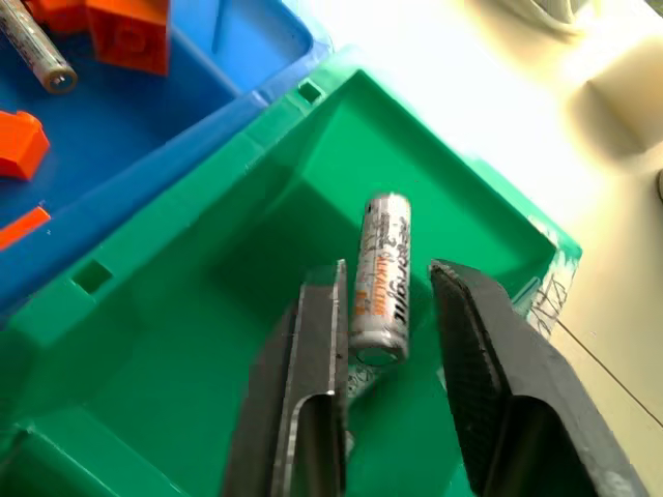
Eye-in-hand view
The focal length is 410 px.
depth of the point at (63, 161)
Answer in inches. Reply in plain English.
Along the camera's viewing axis, the point at (63, 161) is 6.7 inches out.
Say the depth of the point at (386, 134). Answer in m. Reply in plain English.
The estimated depth of the point at (386, 134) from the camera is 0.169 meters.
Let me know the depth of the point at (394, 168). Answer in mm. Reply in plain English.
Relative to the camera, the point at (394, 168) sits at a depth of 178 millimeters.
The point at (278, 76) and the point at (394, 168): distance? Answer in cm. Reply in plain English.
A string stretched from the point at (278, 76) to the point at (394, 168) would measure 6.1 centimeters.
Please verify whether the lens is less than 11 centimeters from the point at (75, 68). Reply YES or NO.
NO.
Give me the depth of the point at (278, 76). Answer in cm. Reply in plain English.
The point at (278, 76) appears at a camera distance of 15.5 centimeters.
